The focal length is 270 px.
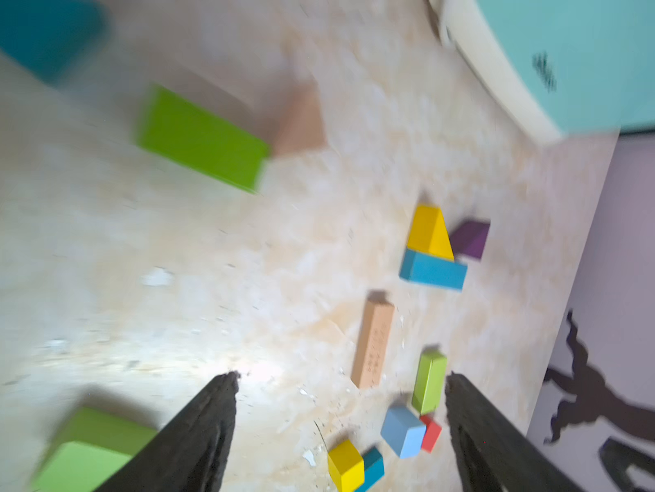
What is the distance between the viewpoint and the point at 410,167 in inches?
10.11

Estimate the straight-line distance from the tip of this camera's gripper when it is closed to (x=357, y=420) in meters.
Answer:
0.222

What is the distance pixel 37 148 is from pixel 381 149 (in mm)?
216

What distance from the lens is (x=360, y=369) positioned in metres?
0.257

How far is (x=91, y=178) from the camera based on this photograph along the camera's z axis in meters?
0.146

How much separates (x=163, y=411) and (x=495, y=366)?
0.436 meters

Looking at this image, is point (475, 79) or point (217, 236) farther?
point (475, 79)

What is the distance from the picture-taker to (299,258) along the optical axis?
0.710 ft

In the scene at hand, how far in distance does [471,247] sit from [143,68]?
29.8 centimetres

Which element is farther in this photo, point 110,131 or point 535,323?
point 535,323

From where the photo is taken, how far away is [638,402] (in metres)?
0.478

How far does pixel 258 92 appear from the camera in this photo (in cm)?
17.8

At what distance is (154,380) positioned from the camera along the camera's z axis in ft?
0.593

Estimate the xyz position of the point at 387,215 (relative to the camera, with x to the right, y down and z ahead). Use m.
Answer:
(0.056, -0.027, 0.254)

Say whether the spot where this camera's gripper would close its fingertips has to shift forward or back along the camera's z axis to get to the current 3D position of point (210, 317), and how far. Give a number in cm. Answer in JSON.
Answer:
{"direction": "forward", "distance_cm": 9.4}

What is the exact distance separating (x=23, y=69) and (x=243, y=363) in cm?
19.3

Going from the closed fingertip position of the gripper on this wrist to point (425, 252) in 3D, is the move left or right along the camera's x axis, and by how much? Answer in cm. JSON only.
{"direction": "right", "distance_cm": 9.0}

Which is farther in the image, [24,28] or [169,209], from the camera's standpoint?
[169,209]

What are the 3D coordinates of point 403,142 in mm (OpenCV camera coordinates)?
(70, -89, 247)

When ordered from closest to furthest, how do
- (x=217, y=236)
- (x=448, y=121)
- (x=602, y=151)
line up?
(x=217, y=236) → (x=448, y=121) → (x=602, y=151)

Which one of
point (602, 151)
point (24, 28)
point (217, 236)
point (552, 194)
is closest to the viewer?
point (24, 28)

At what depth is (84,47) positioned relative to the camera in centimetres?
12.8

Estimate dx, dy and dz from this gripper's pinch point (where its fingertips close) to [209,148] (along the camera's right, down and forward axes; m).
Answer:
(-0.064, -0.095, 0.047)

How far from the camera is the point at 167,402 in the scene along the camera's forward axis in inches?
7.37

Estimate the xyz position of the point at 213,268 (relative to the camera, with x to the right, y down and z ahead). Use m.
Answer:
(-0.076, 0.014, 0.185)

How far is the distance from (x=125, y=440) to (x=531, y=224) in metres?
0.500

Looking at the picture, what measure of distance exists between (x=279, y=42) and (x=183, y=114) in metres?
0.088
